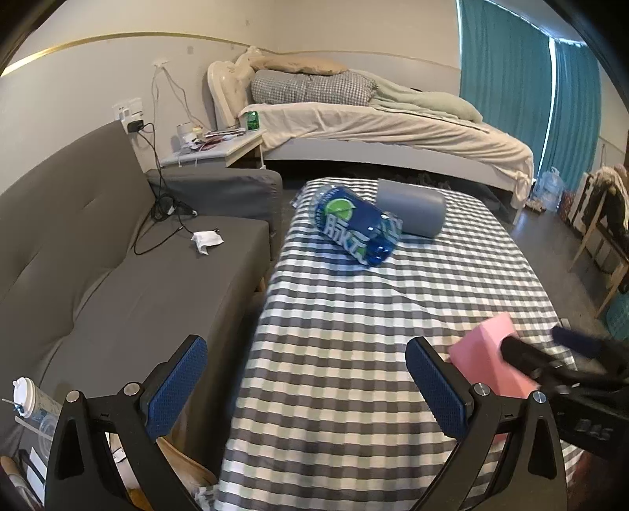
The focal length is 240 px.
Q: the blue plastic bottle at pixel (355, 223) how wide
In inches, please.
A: 2.4 in
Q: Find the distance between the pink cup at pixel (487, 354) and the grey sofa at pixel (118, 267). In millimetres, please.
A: 891 mm
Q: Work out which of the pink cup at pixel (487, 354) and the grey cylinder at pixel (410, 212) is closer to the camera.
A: the pink cup
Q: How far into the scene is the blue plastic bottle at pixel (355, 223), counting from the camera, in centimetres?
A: 25.4 cm
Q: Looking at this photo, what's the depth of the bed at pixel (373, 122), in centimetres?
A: 114.9 cm
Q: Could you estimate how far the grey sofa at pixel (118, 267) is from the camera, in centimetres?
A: 61.7 cm
